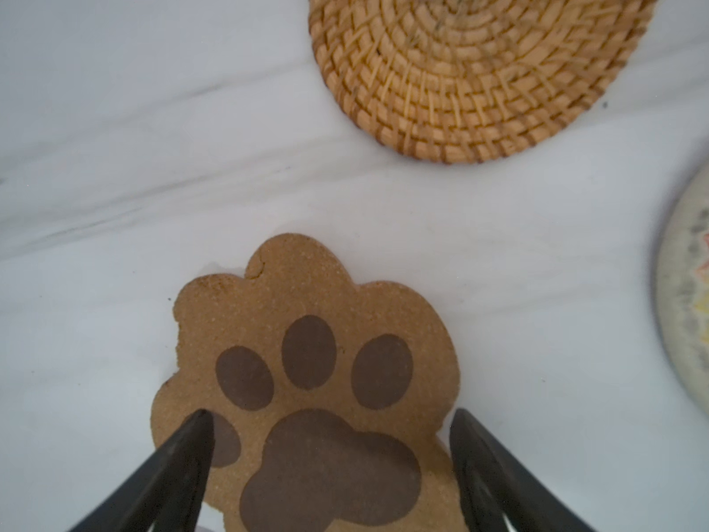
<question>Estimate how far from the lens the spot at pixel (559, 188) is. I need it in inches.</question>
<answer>4</answer>
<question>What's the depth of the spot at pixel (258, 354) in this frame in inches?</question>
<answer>4</answer>
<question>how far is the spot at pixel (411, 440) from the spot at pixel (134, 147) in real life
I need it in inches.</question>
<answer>6</answer>
